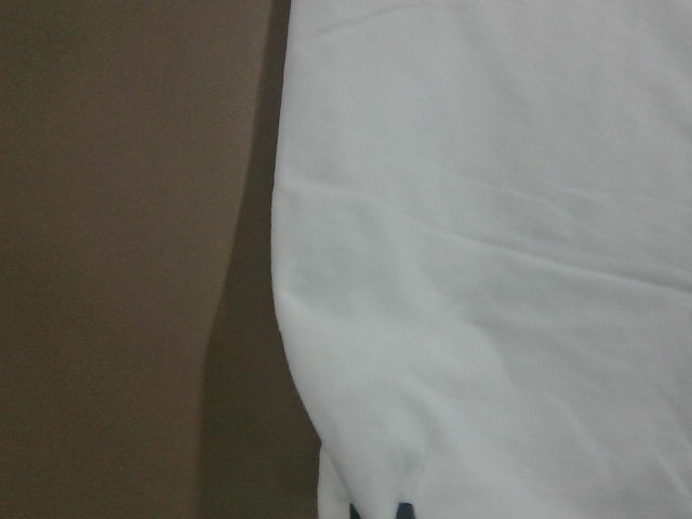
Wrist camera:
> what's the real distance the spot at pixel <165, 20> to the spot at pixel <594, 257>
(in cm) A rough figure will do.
Just about 20 cm.
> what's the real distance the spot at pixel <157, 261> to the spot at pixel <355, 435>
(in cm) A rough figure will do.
Just about 9 cm.
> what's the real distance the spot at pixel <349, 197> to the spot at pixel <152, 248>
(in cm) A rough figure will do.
Just about 7 cm.
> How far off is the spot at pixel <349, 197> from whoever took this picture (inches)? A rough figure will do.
I'd estimate 8 in.
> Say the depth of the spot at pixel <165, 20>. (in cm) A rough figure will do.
Its depth is about 18 cm.
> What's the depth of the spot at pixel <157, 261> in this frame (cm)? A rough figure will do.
It's roughly 18 cm from the lens.
